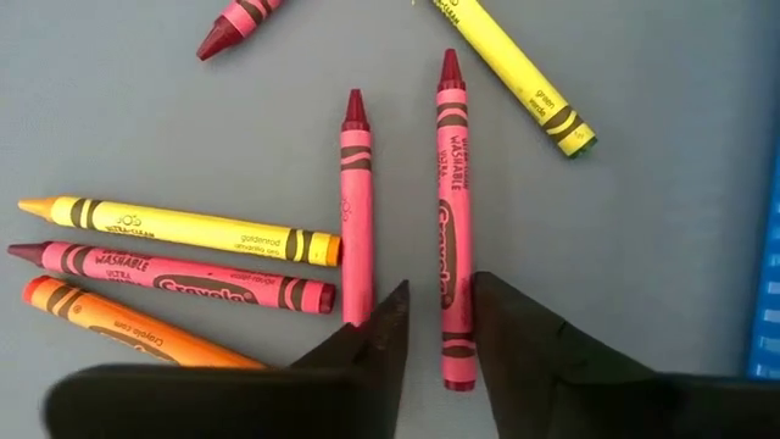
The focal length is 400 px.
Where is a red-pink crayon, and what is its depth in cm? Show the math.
Location: (453, 209)
Opposite edges: (451, 49), (460, 390)
Size in the image = sqrt((460 - 451)^2 + (390 - 49)^2) = 341 px
Real size: about 9.1 cm
Distance from the camera = focal length * real size / size in the image = 400 * 9.1 / 341 = 10.7 cm
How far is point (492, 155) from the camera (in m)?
0.109
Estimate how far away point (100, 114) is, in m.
0.115
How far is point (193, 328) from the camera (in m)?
0.109
